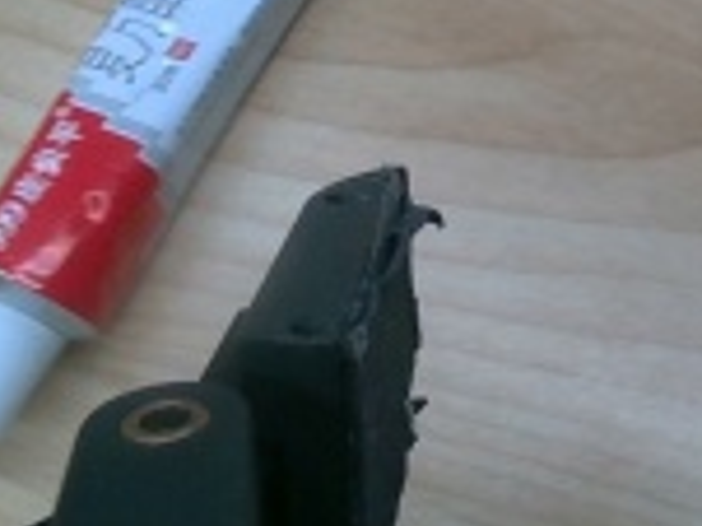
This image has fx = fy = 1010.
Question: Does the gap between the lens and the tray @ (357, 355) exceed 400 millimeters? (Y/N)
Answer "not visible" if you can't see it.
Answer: not visible

